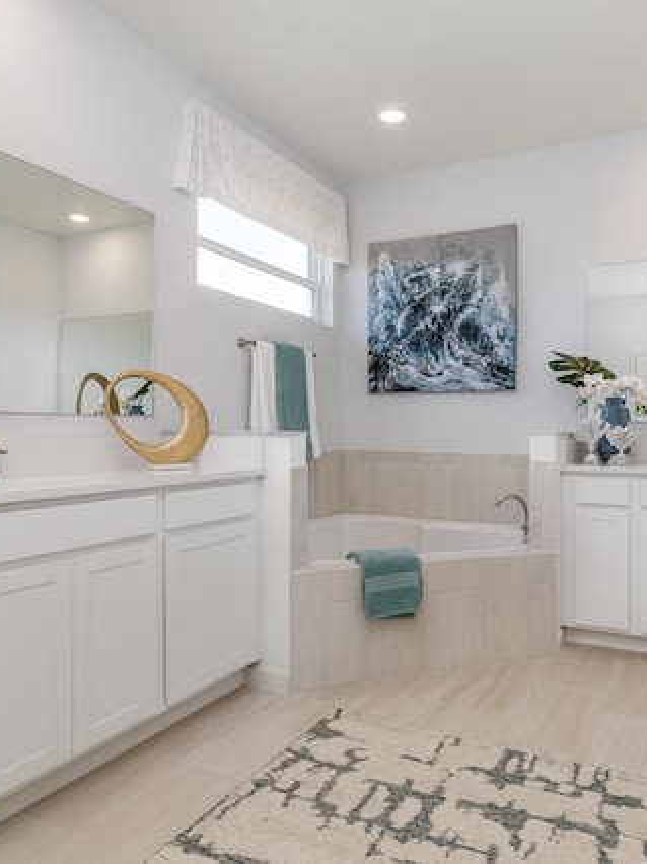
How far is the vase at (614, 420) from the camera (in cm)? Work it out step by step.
Edges: (611, 396), (608, 463)
Real size ≈ 34.8 cm
Size in pixels = √((611 − 608)² + (463 − 396)²) = 67 px
Focal length ≈ 630 px
Depth = focal length × real size ÷ size in pixels = 630 × 34.8 ÷ 67 = 327.2 cm
